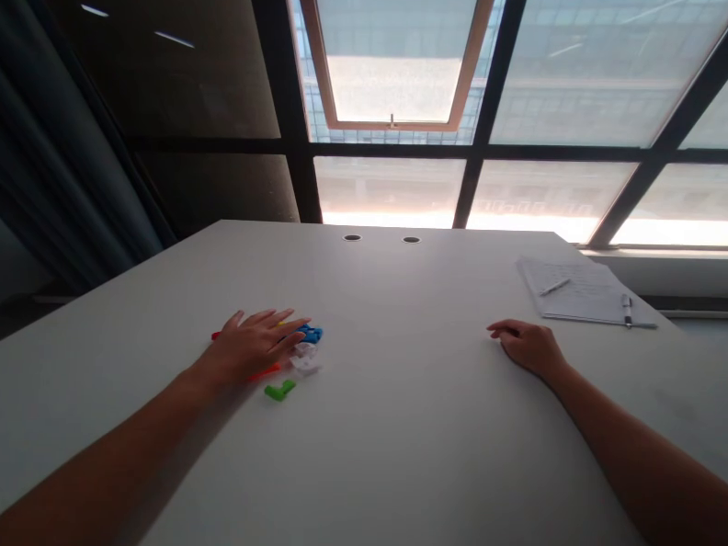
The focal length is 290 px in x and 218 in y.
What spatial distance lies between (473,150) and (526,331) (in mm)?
1252

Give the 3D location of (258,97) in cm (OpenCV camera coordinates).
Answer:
(-42.6, -95.1, 131.0)

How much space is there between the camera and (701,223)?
62.33 inches

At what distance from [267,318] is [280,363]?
9.6cm

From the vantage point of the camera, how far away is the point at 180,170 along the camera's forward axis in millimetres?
1593

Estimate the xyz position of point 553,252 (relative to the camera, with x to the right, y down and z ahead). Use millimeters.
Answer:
(569, -79, 829)

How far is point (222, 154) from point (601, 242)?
2.162m

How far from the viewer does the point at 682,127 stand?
1.197 meters

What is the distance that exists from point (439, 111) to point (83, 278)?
2.480m

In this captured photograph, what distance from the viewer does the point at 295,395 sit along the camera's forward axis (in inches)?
15.32

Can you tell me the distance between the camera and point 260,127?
1.379 meters

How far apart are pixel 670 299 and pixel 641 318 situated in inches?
76.51

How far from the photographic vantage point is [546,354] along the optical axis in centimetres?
39.0

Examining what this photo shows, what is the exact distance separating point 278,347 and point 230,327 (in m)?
0.093

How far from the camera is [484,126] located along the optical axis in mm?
1273

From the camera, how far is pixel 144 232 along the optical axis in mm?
1682

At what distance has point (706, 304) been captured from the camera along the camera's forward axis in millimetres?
1722

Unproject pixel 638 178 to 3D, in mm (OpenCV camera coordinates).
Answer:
(1351, -614, 1370)
